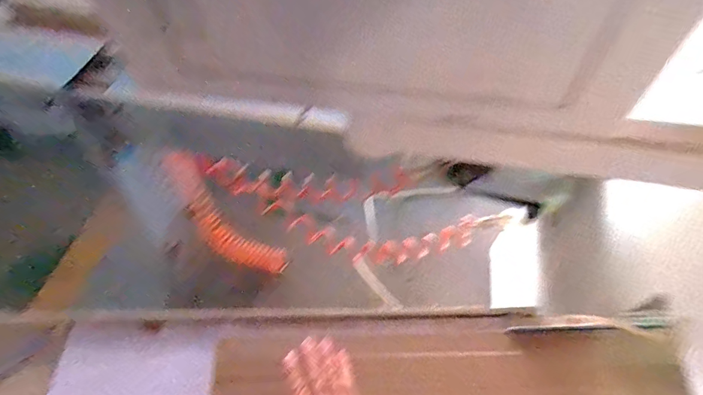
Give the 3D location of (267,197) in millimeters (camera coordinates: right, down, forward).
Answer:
(-247, -1, 1133)

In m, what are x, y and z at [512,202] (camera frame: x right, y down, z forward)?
(0.513, 0.016, 1.221)

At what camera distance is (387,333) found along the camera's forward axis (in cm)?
61.7

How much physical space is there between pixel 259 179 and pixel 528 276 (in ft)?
3.077

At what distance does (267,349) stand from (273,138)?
22.12 inches

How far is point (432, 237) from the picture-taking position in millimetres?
1309

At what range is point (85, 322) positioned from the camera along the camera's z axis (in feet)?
2.118

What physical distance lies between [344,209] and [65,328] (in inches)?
30.63

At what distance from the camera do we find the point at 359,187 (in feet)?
3.974

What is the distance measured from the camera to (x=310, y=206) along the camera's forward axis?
1.200 metres

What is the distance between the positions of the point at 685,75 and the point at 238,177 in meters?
0.934

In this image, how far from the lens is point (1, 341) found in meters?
0.600

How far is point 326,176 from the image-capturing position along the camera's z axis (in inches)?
45.59

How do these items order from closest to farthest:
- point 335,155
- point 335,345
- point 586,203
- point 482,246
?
point 335,345 → point 586,203 → point 335,155 → point 482,246

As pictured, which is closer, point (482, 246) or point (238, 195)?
point (238, 195)

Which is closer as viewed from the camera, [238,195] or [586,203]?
[586,203]

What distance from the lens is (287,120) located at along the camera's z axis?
94.0cm

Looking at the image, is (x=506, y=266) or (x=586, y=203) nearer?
(x=586, y=203)

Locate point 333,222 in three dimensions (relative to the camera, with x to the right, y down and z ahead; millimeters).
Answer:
(-60, 84, 1260)

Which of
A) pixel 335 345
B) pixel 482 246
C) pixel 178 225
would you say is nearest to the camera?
pixel 335 345

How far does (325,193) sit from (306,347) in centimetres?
67.0

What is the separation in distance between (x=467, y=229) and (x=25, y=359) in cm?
114.8

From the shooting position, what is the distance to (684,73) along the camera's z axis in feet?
1.790
